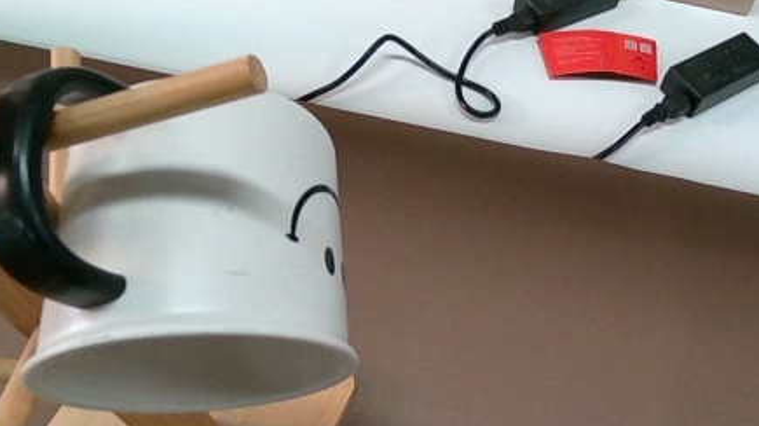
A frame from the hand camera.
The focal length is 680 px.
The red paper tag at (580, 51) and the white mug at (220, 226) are 52.3 cm apart.
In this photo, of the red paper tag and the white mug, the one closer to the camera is the white mug.
